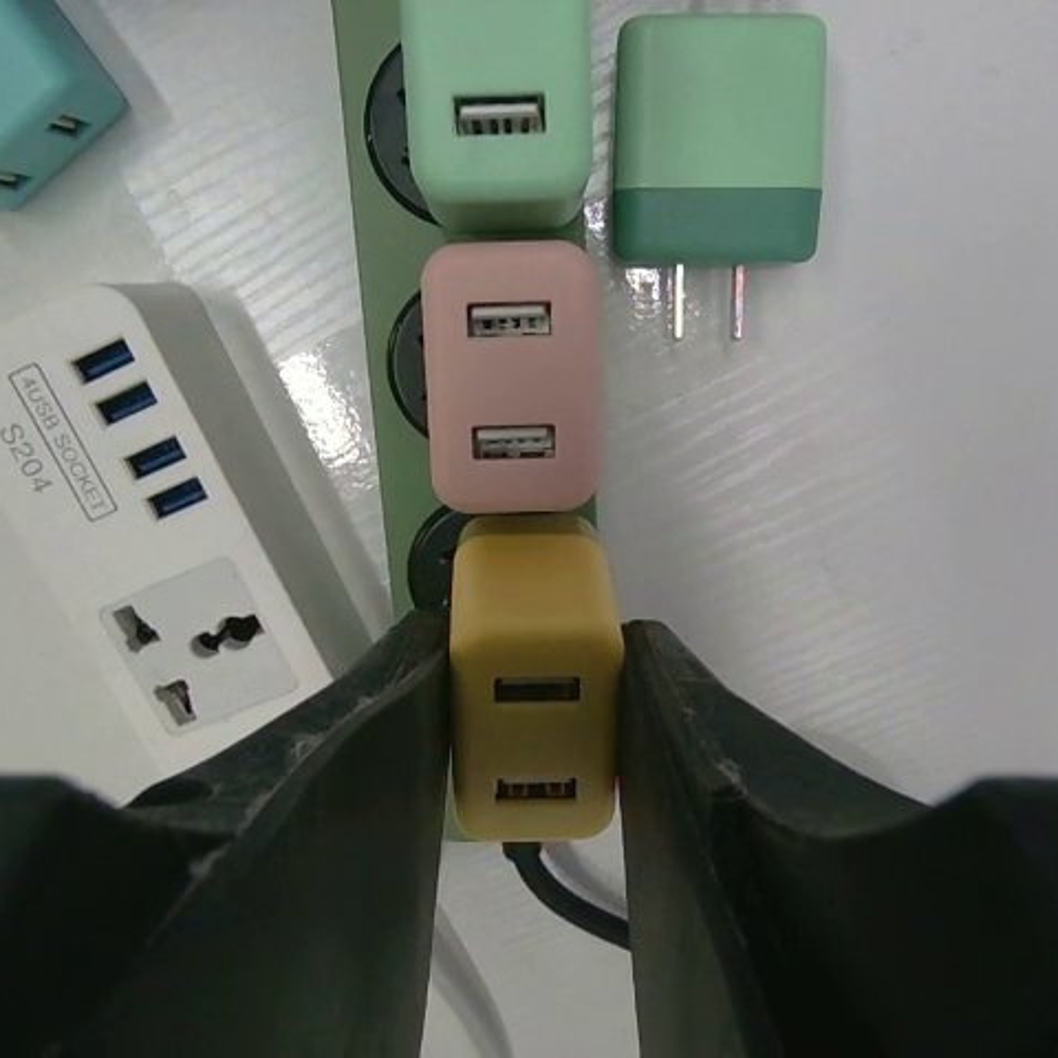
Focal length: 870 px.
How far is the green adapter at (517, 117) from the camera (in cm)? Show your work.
Real size ≈ 2.5 cm
Edge pixels: (408, 117), (591, 117)
Size in the image = 591 - 408 = 183 px
Distance = focal length · real size / size in the image = 870 · 2.5 / 183 = 11.9 cm
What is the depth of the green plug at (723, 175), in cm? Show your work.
Real size ≈ 4.0 cm
Edge pixels: (616, 172), (821, 178)
Size in the image = √((821 - 616)² + (178 - 172)²) = 205 px
Distance = focal length · real size / size in the image = 870 · 4.0 / 205 = 17.0 cm
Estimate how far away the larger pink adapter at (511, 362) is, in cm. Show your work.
Real size ≈ 4.0 cm
Edge pixels: (508, 244), (517, 513)
Size in the image = √((517 - 508)² + (513 - 244)²) = 269 px
Distance = focal length · real size / size in the image = 870 · 4.0 / 269 = 12.9 cm
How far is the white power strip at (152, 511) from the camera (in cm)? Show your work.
Real size ≈ 5.6 cm
Edge pixels: (45, 573), (271, 443)
Size in the image = √((271 - 45)² + (573 - 443)²) = 261 px
Distance = focal length · real size / size in the image = 870 · 5.6 / 261 = 18.7 cm
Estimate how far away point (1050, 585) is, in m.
0.22
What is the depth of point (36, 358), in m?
0.17
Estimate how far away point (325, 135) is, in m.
0.19
